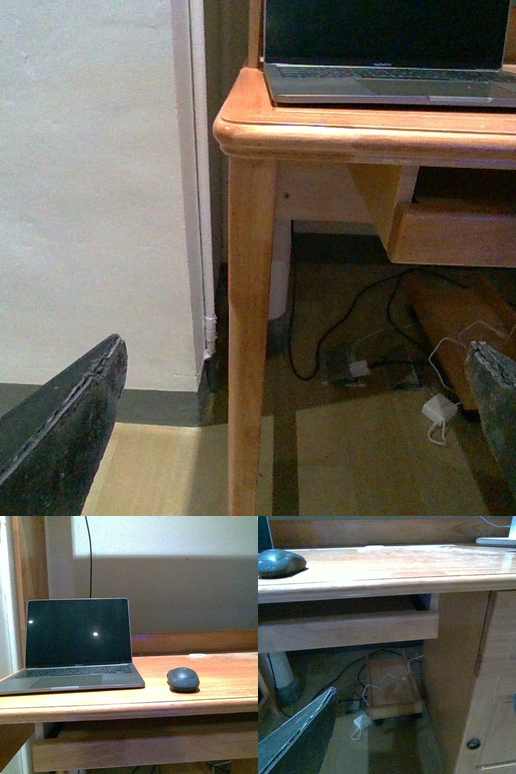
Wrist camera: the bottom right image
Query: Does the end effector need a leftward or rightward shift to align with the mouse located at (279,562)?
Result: Pretty sure it's left.
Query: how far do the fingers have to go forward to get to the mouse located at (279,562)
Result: 269 mm in the pointing direction.
